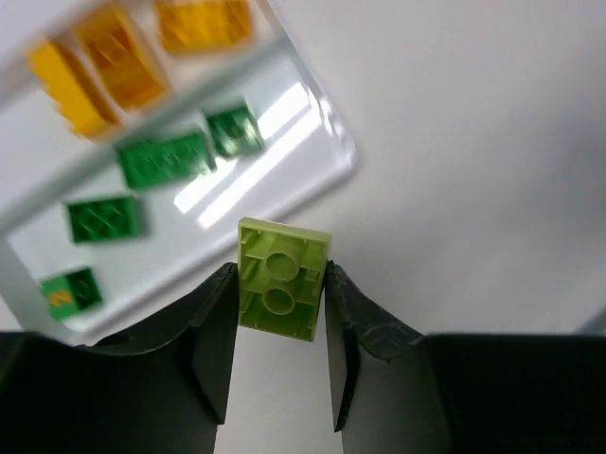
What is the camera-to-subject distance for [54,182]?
0.265 m

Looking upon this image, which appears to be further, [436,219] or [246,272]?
[436,219]

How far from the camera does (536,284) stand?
280 millimetres

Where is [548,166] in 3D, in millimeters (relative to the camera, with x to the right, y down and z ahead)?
(187, -47, 272)

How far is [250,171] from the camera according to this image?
0.906 ft

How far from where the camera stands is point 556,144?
10.64 inches

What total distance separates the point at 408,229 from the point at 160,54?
0.223 meters

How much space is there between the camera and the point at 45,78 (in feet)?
0.798

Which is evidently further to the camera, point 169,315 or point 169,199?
point 169,199

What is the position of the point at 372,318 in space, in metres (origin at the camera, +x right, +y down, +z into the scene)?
(0.019, 0.021, 0.090)

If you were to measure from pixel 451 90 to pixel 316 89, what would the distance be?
0.098 metres

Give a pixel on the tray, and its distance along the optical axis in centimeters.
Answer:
[336,143], 27.2 centimeters

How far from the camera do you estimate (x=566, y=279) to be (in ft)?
0.916

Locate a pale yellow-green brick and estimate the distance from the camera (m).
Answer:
(281, 265), 0.135 m

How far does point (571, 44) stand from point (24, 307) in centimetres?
44.8

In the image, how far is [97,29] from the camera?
232mm

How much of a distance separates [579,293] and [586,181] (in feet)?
0.279

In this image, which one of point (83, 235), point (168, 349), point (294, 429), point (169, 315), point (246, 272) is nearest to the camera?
point (168, 349)

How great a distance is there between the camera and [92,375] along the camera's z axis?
0.046 metres
